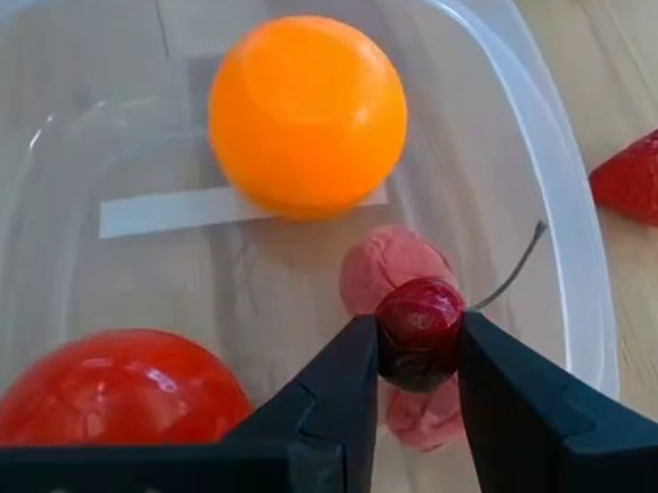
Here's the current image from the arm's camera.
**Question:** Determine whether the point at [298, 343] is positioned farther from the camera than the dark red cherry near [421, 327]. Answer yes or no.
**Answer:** Yes.

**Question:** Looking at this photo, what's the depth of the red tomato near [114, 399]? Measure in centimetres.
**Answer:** 9.6

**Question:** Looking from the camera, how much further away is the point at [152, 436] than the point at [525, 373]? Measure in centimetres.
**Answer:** 2.1

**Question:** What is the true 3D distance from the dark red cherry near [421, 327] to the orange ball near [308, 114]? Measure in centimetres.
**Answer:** 6.0

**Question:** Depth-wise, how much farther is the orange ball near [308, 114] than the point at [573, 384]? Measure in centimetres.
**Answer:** 5.5

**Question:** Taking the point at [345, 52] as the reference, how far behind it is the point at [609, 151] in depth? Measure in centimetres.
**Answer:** 4.5

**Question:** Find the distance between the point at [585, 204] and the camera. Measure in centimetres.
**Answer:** 16.9

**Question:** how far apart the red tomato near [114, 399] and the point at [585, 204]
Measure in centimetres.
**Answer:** 15.0

